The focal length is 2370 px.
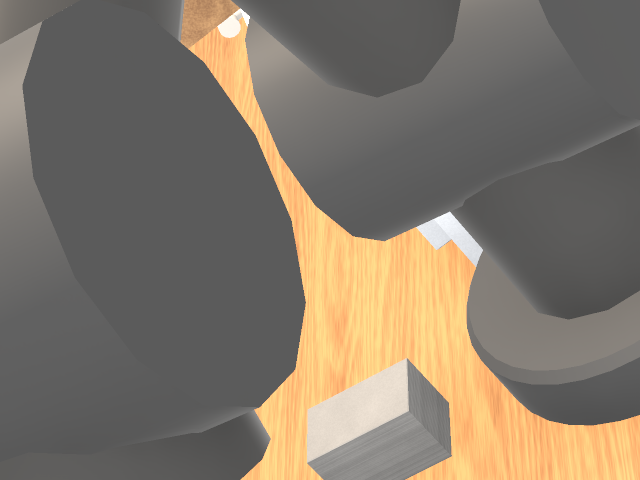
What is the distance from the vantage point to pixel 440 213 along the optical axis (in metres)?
0.913

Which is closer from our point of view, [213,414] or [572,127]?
[213,414]

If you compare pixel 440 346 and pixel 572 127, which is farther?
pixel 440 346

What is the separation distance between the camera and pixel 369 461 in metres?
0.990

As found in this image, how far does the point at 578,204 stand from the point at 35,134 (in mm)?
395

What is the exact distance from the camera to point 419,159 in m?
0.871

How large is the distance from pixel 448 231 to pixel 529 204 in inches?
5.57

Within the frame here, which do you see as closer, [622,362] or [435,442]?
[622,362]

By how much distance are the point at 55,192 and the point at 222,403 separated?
6.7cm

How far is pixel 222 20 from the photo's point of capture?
989 mm

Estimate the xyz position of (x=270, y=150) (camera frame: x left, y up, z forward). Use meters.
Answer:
(0.026, 0.047, 1.251)

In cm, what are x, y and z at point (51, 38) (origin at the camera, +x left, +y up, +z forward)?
(6.4, 4.8, 56.2)

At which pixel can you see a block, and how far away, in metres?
(380, 428), 0.978 metres

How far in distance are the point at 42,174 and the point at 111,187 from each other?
2.6 cm

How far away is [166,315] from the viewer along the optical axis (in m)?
0.557

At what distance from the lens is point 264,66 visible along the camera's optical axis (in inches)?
34.88

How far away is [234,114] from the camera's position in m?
0.623

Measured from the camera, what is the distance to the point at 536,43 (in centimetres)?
83.4
